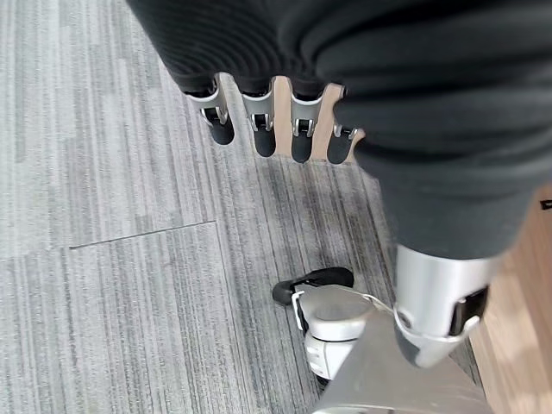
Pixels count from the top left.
Could you tell me how far apart point x=222, y=313 and point x=324, y=270 really are (inches)? 9.7
Give me the depth of point x=324, y=270. [inches] 24.0
Depth comparison between point x=240, y=157 and point x=336, y=21: which is farther? point x=240, y=157
How far is point x=49, y=301 from me, looking through this camera (inches)? 22.7
how about point x=313, y=376, is it farther than 50 in from the camera no
